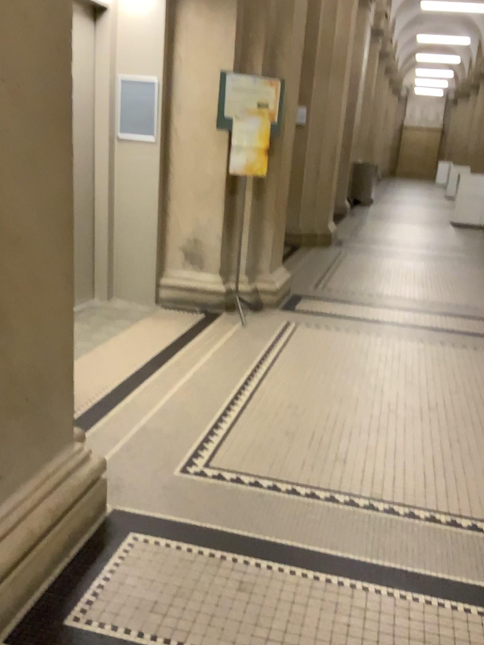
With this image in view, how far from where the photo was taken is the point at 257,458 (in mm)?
2948

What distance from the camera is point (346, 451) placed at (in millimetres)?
3070

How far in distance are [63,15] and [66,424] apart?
1.30 m

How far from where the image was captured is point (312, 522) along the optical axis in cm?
248

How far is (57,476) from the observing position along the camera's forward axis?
7.12 feet

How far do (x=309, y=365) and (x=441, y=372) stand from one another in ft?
2.85

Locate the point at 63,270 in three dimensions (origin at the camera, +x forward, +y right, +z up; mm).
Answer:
(2111, -572, 166)

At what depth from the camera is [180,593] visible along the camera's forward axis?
2033mm

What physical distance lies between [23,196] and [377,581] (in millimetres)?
1640

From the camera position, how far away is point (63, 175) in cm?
203

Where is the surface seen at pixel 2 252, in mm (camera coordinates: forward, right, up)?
(1771, -644, 188)

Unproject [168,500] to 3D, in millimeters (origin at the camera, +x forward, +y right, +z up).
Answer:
(2551, -289, -700)

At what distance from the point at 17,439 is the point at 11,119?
3.00 ft

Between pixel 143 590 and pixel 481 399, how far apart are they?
8.26ft

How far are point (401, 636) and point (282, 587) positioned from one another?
396 mm

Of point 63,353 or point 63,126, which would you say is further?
point 63,353

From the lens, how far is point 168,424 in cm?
322

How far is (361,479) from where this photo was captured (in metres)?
2.83

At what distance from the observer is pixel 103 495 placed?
2478 millimetres
